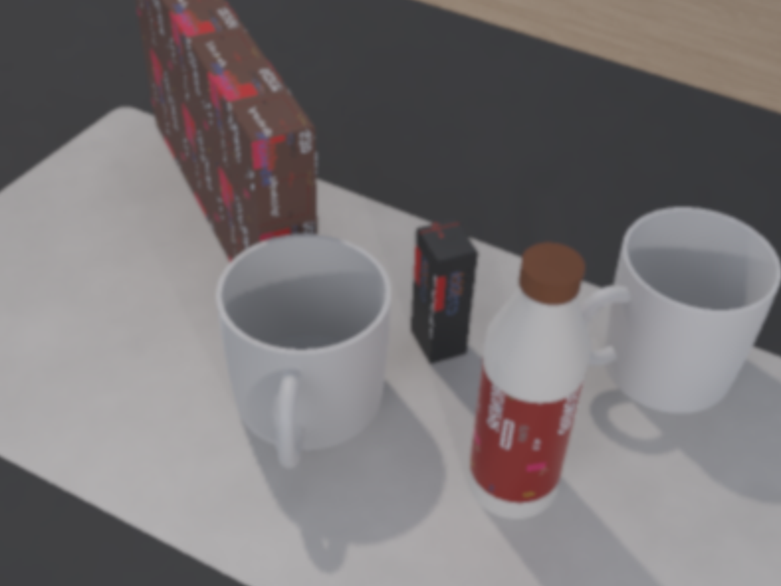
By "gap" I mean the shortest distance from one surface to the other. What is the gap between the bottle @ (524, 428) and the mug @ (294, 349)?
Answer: ~6.4 cm
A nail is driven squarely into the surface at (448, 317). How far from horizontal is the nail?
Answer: ~0°
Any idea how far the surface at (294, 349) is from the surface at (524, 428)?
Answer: ~19.1 cm
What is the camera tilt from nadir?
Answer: ~46°
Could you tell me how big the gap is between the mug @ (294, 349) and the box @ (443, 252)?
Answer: ~3.1 cm
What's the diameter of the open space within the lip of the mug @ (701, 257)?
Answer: ~9.0 cm
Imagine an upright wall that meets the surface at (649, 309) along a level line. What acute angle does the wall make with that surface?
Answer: ~1°
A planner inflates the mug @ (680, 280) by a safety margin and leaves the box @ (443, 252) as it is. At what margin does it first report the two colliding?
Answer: ~6.2 cm
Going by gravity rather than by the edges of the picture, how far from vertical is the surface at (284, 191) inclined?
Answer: ~0°
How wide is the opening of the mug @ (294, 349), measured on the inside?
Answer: ~9.2 cm
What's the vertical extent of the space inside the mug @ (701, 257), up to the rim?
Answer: ~8.6 cm
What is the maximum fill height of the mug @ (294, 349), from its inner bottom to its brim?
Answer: ~8.0 cm
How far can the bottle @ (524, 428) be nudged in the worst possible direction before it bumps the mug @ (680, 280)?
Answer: ~5.2 cm
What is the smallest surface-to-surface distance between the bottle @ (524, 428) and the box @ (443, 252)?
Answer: ~7.5 cm
